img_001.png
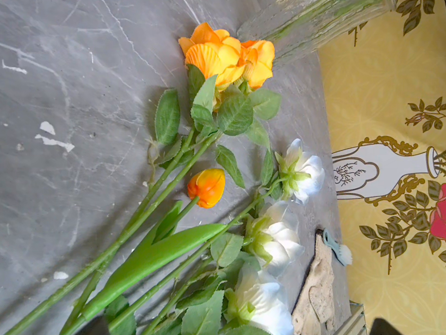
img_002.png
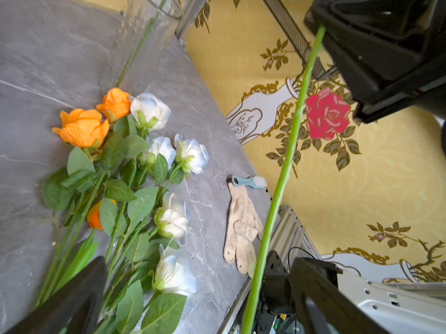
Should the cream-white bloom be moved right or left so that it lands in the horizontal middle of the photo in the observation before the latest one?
Left.

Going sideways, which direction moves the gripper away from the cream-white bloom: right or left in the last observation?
Right.

